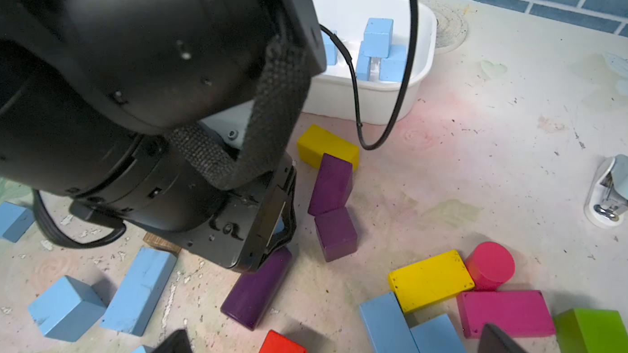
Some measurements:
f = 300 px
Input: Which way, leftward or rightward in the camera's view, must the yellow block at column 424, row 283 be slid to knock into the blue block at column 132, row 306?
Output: leftward
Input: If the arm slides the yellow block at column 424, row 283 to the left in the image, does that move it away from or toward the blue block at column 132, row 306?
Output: toward
